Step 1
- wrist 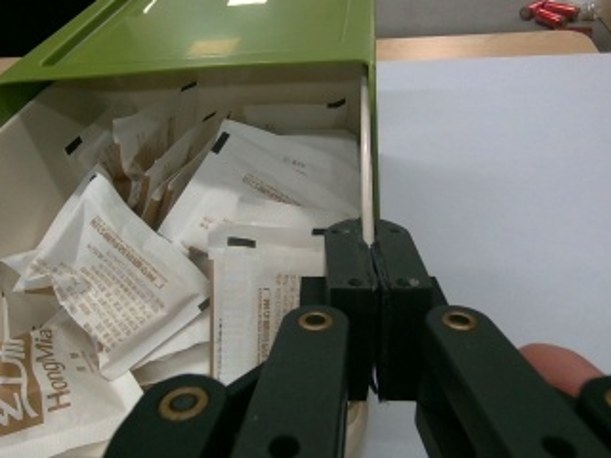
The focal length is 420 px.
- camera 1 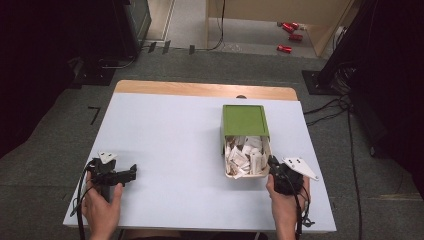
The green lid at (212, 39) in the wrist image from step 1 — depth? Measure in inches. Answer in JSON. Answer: {"estimate_in": 6.4}
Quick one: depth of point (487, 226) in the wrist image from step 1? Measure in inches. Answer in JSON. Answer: {"estimate_in": 9.5}
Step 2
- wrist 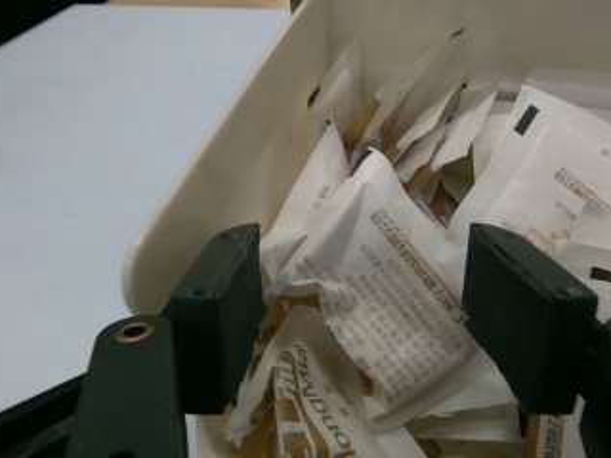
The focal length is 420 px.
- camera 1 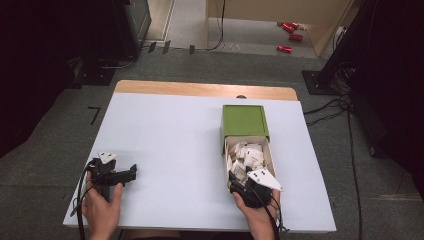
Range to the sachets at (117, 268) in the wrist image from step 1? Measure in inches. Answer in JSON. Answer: {"estimate_in": 6.0}
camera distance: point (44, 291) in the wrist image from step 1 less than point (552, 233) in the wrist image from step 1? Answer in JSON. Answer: {"estimate": true}
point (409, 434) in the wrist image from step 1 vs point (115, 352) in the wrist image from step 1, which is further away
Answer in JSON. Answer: {"estimate": "point (409, 434) in the wrist image from step 1"}
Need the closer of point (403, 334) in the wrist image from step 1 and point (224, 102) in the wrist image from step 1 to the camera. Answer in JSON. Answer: {"estimate": "point (403, 334) in the wrist image from step 1"}
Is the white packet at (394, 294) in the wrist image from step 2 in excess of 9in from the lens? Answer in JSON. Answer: {"estimate": false}
